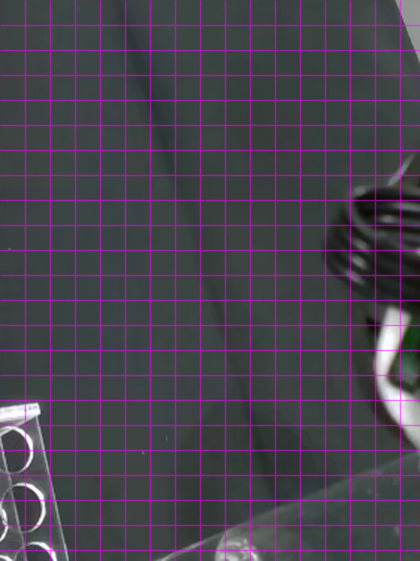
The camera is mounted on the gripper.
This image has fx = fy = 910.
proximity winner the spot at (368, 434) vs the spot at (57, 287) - The spot at (57, 287).
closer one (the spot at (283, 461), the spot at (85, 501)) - The spot at (85, 501).
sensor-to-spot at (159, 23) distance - 64.2 cm.
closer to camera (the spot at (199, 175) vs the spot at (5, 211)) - The spot at (5, 211).
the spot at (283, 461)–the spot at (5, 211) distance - 22.6 cm.
